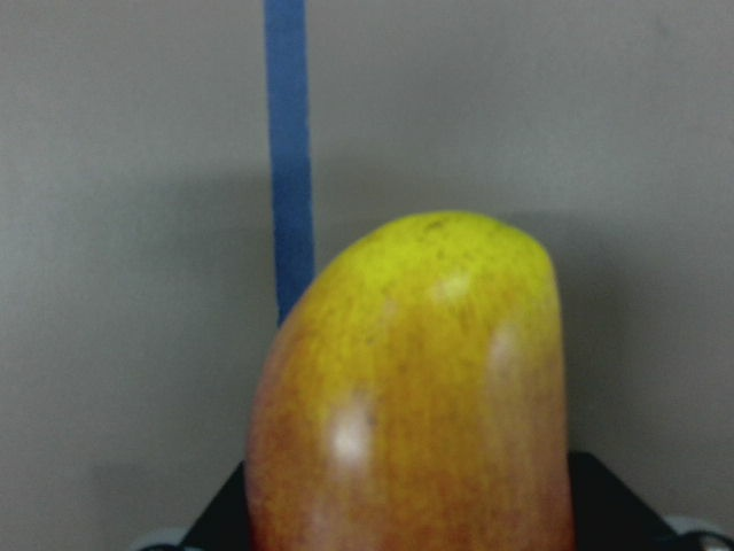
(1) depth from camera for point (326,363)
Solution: 0.092 meters
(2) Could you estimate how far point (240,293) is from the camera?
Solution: 0.134 meters
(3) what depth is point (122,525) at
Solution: 0.141 meters
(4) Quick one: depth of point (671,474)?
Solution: 0.140 meters
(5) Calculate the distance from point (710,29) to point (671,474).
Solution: 0.112 meters
